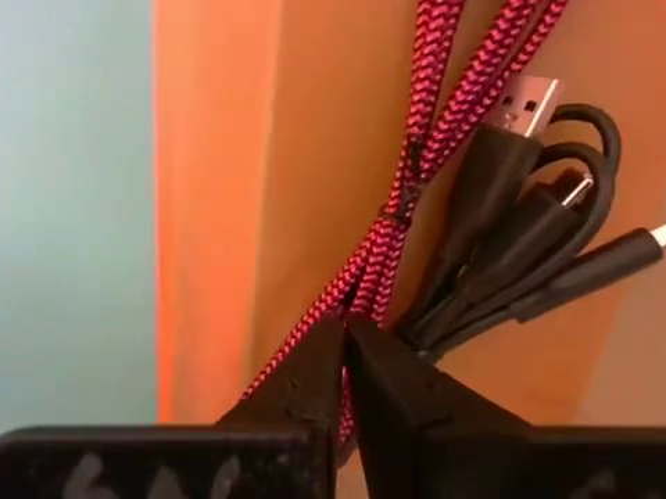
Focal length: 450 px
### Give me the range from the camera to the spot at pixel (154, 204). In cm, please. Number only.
12.7

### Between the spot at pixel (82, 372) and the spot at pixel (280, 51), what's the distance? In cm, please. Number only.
11.5

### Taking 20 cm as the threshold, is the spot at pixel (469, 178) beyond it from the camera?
No.

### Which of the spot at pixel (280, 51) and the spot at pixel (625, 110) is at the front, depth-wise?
spot at pixel (280, 51)

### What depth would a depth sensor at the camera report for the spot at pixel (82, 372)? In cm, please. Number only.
13.8

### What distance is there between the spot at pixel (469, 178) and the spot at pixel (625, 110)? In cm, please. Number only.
5.5

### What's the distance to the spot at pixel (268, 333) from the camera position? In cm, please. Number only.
12.8

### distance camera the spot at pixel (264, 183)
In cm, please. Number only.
11.5

